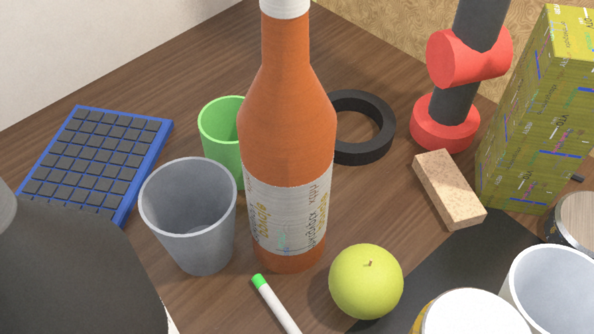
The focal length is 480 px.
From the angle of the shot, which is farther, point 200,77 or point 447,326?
point 200,77

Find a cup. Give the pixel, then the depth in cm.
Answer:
(191, 209), 49.8 cm

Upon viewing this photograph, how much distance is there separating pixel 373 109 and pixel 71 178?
36.3cm

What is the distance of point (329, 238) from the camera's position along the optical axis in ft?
1.687

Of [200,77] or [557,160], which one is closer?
[557,160]

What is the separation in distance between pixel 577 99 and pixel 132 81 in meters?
0.530

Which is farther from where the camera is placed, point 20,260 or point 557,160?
point 557,160

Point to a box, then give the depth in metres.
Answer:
[541, 116], 0.424 metres

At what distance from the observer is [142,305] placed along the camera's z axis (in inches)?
9.67

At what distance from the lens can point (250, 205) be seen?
42.3 centimetres

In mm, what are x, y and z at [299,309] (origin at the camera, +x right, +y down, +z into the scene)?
(3, 137, 466)

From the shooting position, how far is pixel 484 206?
0.539 meters

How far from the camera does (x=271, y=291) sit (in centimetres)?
46.6

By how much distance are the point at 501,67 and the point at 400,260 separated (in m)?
0.224

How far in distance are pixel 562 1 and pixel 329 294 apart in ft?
1.591

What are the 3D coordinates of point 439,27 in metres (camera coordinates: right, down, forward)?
(0.232, -0.227, 0.788)

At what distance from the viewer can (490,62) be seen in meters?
0.490

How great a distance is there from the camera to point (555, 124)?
428mm

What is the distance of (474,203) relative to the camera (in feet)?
1.695
